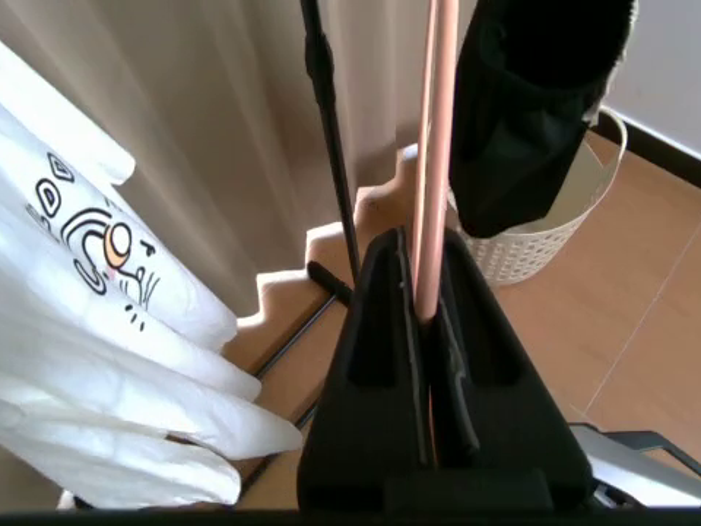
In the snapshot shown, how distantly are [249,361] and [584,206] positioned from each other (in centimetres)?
89.0

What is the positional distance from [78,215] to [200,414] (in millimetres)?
238

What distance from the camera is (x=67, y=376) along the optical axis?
29.0 cm

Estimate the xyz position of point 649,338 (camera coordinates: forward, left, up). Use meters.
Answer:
(1.140, -0.748, -0.188)

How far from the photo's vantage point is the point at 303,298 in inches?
50.95

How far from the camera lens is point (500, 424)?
78mm

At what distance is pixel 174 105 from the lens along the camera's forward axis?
0.771 metres

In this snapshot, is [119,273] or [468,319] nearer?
[468,319]

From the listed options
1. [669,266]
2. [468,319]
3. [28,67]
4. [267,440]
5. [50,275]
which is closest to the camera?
[468,319]

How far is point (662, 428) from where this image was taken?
1041 millimetres

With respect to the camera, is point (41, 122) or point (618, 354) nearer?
point (41, 122)

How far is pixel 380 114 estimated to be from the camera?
1179mm

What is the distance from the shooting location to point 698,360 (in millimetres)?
1098

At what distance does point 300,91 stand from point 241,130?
17.2 centimetres

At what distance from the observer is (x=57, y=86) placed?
1.829ft

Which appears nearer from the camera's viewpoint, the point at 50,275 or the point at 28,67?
the point at 50,275

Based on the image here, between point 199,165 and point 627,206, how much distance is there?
1151 mm

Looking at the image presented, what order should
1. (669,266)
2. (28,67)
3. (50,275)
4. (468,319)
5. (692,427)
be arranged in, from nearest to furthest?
(468,319) < (50,275) < (28,67) < (692,427) < (669,266)

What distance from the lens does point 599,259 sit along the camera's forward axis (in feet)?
4.106

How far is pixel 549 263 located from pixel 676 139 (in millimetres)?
511

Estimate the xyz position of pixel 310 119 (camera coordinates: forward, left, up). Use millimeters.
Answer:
(1008, 81, 303)

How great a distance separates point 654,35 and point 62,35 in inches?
50.58

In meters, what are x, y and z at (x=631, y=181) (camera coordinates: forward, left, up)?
(1.348, -0.830, 0.240)
